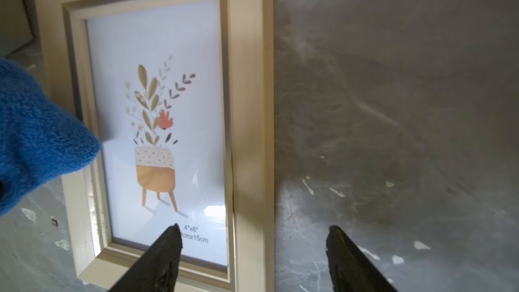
### The cloth at (11, 131) - right of the hand or not?
no

### wrist cam: the cloth at (11, 131) above or below the jaws' center line, how far
Measure in meters.
0.039 m up

### Forward gap along the approach axis between gripper tips and the cloth at (11, 131)? Measure in meters.
approximately 0.022 m

